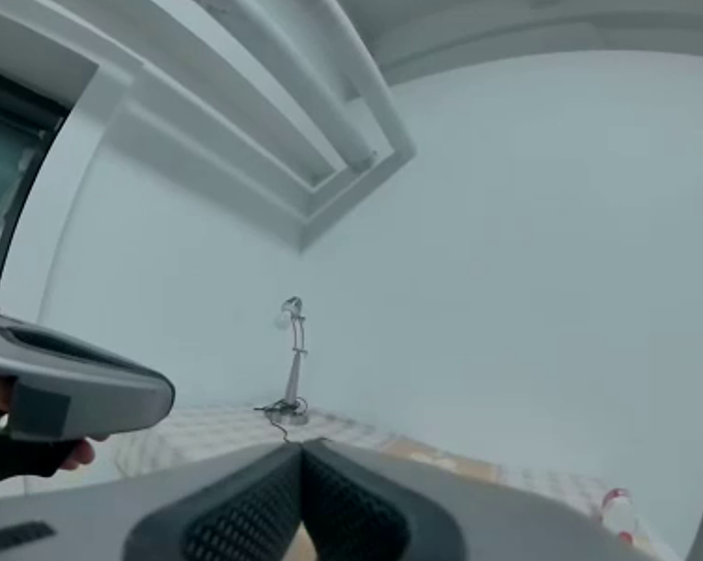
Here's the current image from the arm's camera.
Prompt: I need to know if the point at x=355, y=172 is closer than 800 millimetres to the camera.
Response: no

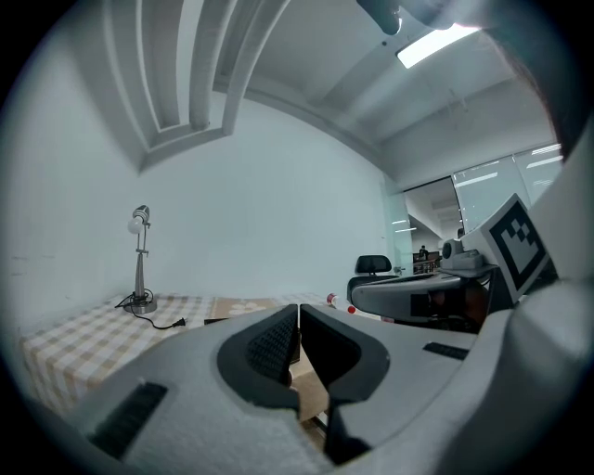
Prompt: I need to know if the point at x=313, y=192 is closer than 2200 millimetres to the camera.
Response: yes

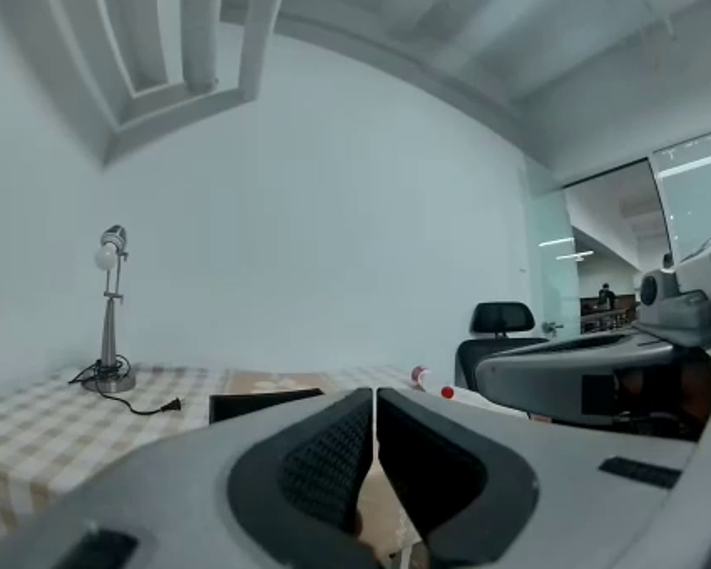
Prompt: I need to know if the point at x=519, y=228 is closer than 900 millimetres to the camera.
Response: no

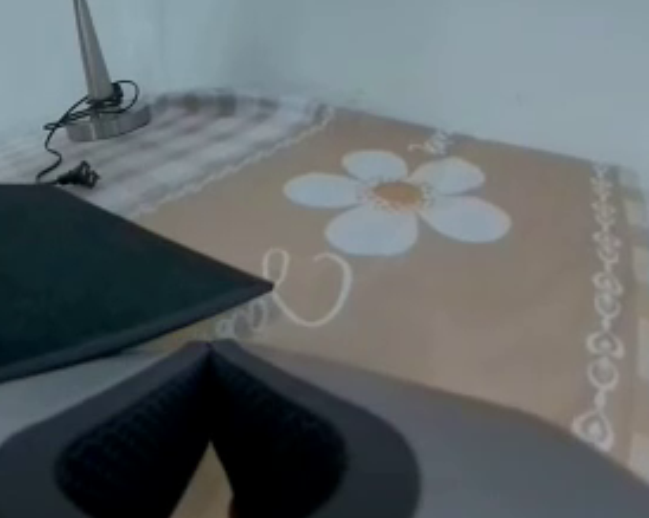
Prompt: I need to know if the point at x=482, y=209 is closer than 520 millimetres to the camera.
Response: yes

